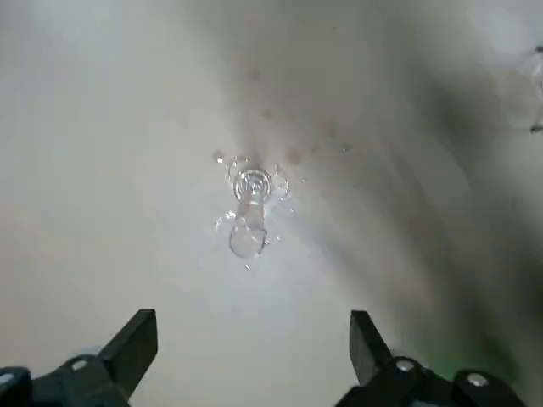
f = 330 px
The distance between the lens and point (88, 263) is 529 mm.
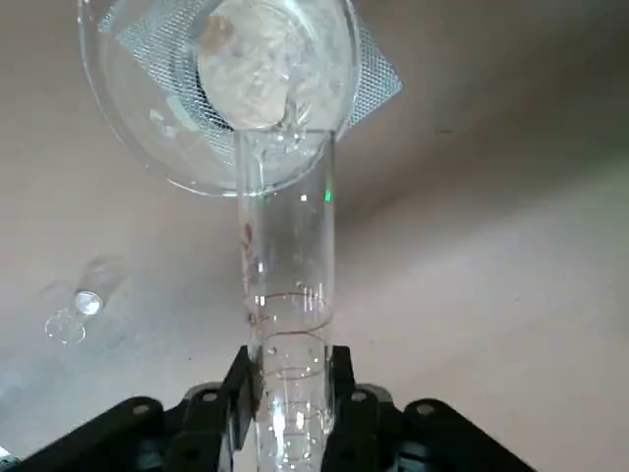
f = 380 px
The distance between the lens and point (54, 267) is 415 mm.
